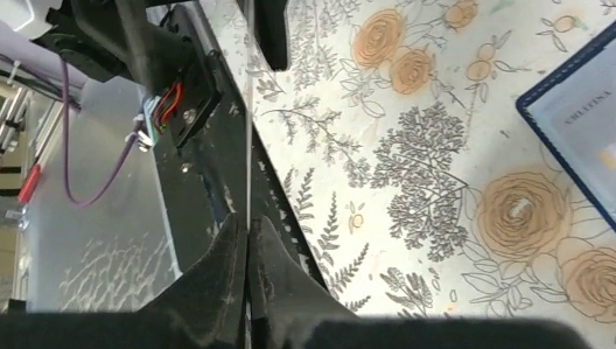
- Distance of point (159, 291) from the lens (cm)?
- 43.2 centimeters
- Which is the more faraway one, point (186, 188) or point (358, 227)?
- Point (186, 188)
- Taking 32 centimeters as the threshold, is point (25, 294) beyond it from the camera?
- Yes
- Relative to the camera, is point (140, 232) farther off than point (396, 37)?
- Yes
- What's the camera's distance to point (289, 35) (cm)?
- 39.5 centimeters
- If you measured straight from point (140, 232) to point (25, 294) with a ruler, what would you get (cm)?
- 38.1 centimeters
